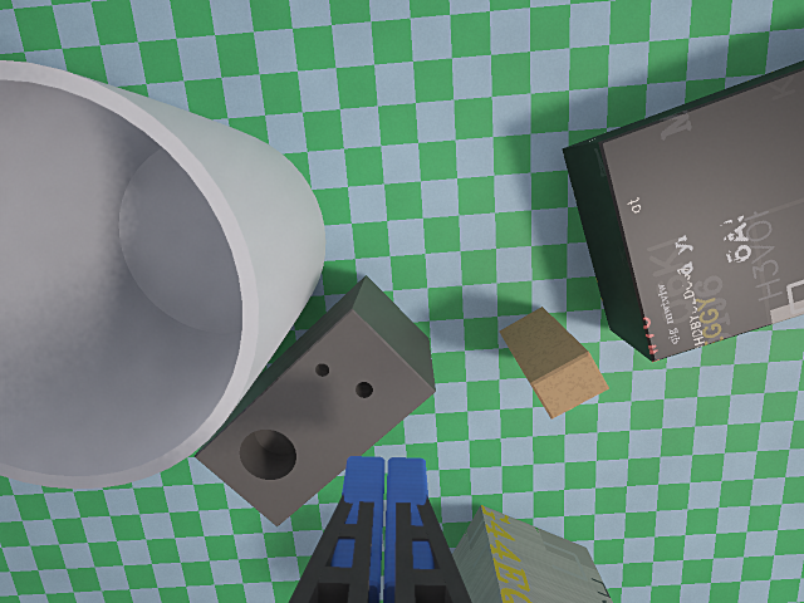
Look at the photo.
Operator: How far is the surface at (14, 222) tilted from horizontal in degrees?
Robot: 89
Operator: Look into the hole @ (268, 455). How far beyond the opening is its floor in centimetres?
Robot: 1.5
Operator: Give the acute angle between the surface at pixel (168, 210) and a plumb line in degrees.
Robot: 90
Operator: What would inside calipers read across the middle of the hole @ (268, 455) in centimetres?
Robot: 1.9
